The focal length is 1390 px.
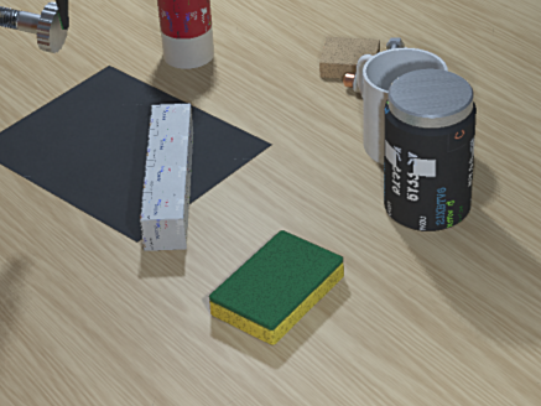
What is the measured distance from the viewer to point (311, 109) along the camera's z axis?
1.53 meters

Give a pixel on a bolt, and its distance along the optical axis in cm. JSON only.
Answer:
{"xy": [29, 22], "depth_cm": 134.4}

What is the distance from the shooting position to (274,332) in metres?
1.24

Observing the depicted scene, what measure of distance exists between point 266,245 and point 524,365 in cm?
26.8

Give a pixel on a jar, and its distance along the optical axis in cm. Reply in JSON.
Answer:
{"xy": [428, 150], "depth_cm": 129.2}

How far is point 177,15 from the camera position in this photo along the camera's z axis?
156.2 centimetres

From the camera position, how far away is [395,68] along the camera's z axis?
1463 millimetres

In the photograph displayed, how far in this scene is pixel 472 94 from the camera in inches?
51.05

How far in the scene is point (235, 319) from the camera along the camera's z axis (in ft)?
4.14

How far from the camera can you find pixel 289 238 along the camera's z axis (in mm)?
1326

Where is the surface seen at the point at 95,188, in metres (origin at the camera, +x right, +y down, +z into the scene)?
(-0.180, -0.015, 1.439)

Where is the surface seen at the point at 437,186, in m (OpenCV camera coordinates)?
(0.158, -0.016, 1.319)

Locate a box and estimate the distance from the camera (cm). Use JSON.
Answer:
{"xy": [344, 55], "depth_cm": 157.5}

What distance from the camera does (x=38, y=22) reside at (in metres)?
1.33

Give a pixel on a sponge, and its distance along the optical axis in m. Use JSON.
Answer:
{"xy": [276, 286], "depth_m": 1.274}
